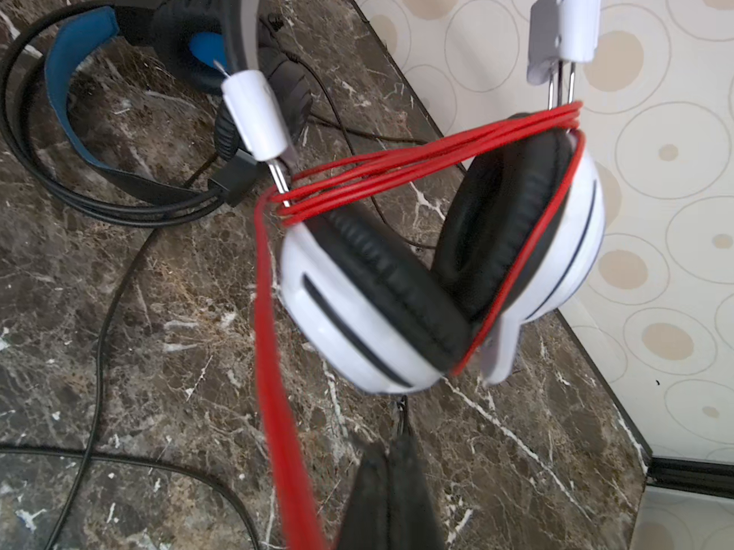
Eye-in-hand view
[request] From the camera's view, does putting your hand on the left side of the black headphones at (172,21) and pushing move the black headphones at (172,21) toward the white-and-black headphones at (387,315)? Answer in JSON.
[reply] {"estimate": "yes"}
[request] In an image editor, if I drag the gripper horizontally until it overlaps the black headphones at (172,21), which direction, left or right, do I drag? Answer in JSON.
[reply] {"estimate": "left"}
[request] After turning the picture upside down, would the black headphones at (172,21) end up nearer the bottom edge than the white-and-black headphones at (387,315)? Answer in JSON.
[reply] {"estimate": "yes"}
[request] Of left or right, which half of the picture contains the part of the black ear cushion at (509,216)? Answer in JSON.
[reply] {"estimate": "right"}
